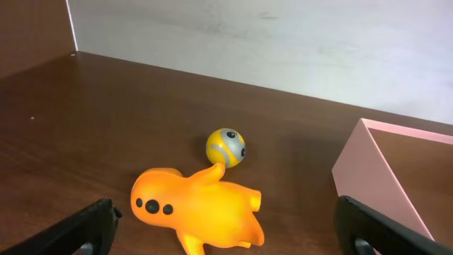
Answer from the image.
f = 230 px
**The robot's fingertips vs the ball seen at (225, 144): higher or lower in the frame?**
Lower.

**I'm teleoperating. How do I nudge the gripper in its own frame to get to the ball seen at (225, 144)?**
Left: 3 mm; down: 83 mm; forward: 195 mm.

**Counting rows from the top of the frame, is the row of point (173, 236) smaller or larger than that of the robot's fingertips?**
Larger.

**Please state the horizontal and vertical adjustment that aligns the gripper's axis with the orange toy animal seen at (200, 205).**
Left: 25 mm; down: 87 mm.

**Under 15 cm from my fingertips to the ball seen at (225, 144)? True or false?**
False.

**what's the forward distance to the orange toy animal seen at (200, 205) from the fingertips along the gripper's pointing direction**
90 mm.

